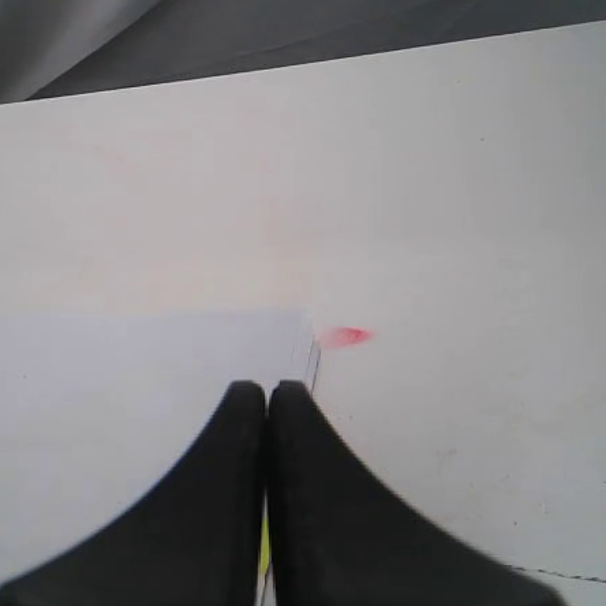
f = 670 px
Please estimate how far the paper located at (x=19, y=430) lies ahead of the gripper tips along its pointing axis. Use centimeters. Digits only.
=> 28.3
How far do the fingertips need to slide left or right to match up with the paper located at (x=19, y=430)? Use centimeters. Digits only. Positive means right.
=> -15.4
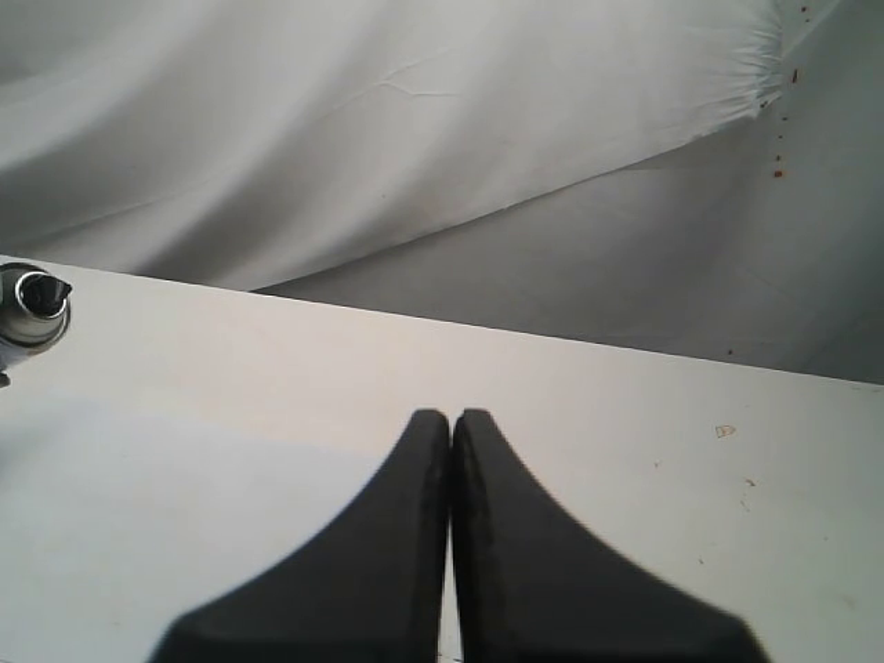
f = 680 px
Please estimate how far the black nozzle located at (x=44, y=293) lies ahead of the gripper tips along its pointing axis. Use centimeters. Digits only.
=> 31.4
How far do the fingertips need to slide left or right to match up with the black nozzle located at (x=44, y=293)? Use centimeters. Digits only. Count right as positive.
=> -25.0
